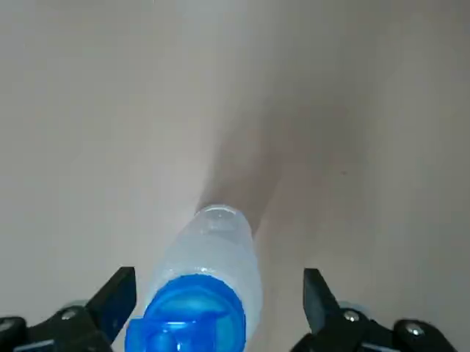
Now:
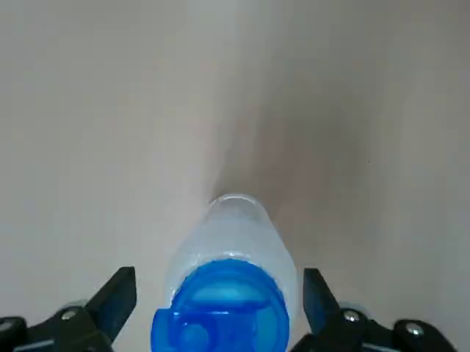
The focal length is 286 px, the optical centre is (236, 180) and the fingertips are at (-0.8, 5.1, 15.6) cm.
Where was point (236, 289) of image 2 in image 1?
[201, 301]
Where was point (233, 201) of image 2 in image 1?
[214, 213]
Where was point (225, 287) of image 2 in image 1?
[191, 299]
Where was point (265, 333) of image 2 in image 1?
[226, 339]
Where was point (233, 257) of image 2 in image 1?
[200, 272]
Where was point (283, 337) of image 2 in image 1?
[239, 342]
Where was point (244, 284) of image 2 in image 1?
[208, 296]
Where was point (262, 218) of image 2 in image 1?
[237, 232]
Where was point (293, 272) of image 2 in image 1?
[258, 283]
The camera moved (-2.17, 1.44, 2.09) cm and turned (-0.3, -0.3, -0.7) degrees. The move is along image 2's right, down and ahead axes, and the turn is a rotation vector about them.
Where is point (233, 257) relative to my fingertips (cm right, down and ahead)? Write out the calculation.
Match in image 1: (200, 272)
Lens distortion: small
Without the rotation = (200, 272) rotated by (0.3, 0.3, 0.7) degrees = (200, 270)
Parallax in x = 200 - 233 = -33 px
Pixels from centre = 200 - 236 = -36 px
Depth = (focal length × move right - pixels from centre × move ahead) / parallax = (286 × (-2.17) - (-36) × 2.09) / (-33) = (-620.62 - (-75.24)) / (-33) = -545.38 / (-33) = 16.5 cm
Right of the camera = (x - centre x) × depth / focal length = (233 - 236) × 16.5 / 286 = -0.2 cm
Down from the camera = (y - centre y) × depth / focal length = (257 - 180) × 16.5 / 286 = 4.4 cm
Offset = (right, down, depth) - fingertips = (-0.2, 4.4, 16.5) - (-0.8, 5.1, 15.6) = (0.6, -0.7, 0.9) cm
Between the fingers? maybe
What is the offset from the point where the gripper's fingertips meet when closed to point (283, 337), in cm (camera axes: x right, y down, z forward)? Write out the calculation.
Match in image 1: (239, 342)
Lens distortion: small
Without the rotation = (239, 342) rotated by (0.3, 0.3, 0.7) degrees = (239, 340)
Parallax in x = 239 - 283 = -44 px
Pixels from centre = 239 - 236 = 3 px
Depth = (focal length × move right - pixels from centre × move ahead) / parallax = (286 × (-2.17) - 3 × 2.09) / (-44) = (-620.62 - 6.27) / (-44) = -626.89 / (-44) = 14.2 cm
Right of the camera = (x - centre x) × depth / focal length = (283 - 236) × 14.2 / 286 = 2.3 cm
Down from the camera = (y - centre y) × depth / focal length = (337 - 180) × 14.2 / 286 = 7.8 cm
Offset = (right, down, depth) - fingertips = (2.3, 7.8, 14.2) - (-0.8, 5.1, 15.6) = (3.1, 2.7, -1.4) cm
Between the fingers? no
